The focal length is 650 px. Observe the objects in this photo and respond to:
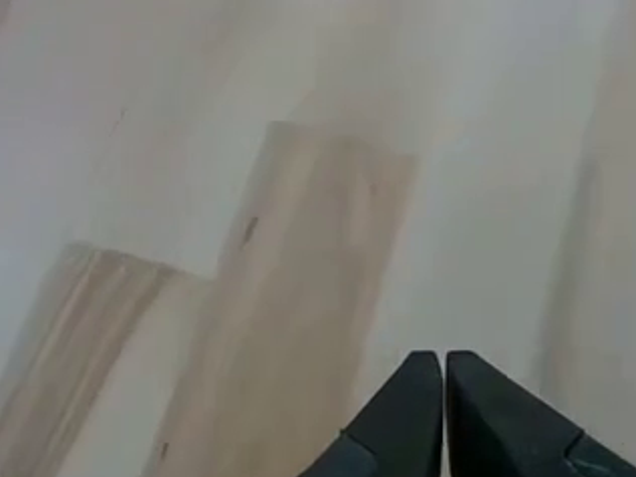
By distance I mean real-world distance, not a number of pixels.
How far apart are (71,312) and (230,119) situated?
2.68 inches

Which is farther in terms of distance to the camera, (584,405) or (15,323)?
(15,323)

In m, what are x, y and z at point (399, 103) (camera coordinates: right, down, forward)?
(0.024, -0.038, 0.186)

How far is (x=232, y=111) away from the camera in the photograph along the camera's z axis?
191 mm

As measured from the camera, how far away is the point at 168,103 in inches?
7.62

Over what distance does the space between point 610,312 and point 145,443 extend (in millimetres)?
124

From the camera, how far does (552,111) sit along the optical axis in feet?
0.594

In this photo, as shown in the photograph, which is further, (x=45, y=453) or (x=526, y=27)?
(x=526, y=27)

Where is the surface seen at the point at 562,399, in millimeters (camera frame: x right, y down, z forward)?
(62, 41, 159)

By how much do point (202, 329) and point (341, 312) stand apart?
3.7 centimetres

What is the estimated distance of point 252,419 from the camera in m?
0.166

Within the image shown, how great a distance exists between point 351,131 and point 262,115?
1.01 inches

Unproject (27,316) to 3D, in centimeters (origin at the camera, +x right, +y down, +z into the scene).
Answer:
(-7.6, 2.1, 18.0)

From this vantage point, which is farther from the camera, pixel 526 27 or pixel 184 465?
pixel 526 27

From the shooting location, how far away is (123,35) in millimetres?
201

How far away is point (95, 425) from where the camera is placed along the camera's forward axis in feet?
0.557

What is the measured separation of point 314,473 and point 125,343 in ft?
0.398

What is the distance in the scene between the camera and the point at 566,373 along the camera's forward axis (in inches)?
6.31

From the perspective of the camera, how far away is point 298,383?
16.7 centimetres

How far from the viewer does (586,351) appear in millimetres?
161

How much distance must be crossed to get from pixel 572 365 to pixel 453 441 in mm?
86
